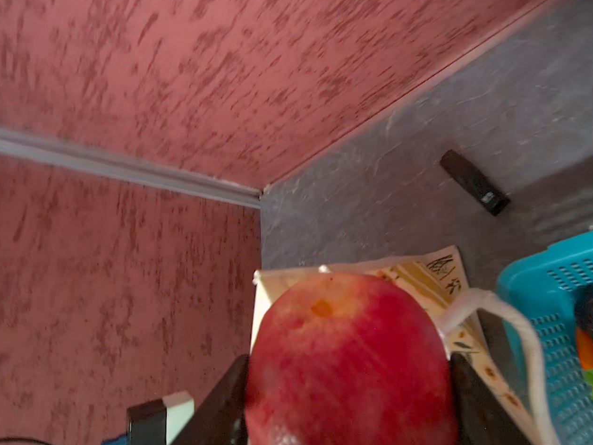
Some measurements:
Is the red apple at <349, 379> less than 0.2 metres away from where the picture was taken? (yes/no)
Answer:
Yes
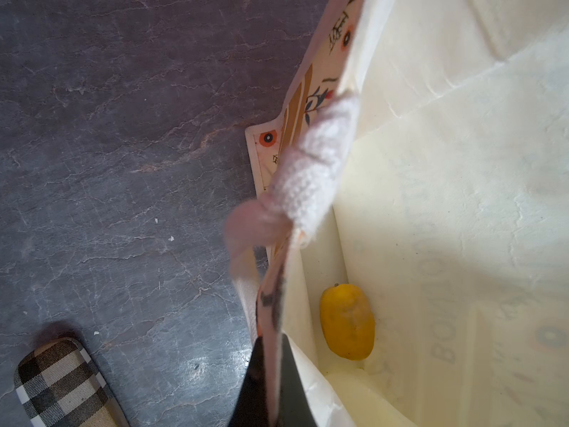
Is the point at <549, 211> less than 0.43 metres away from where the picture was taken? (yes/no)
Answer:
Yes
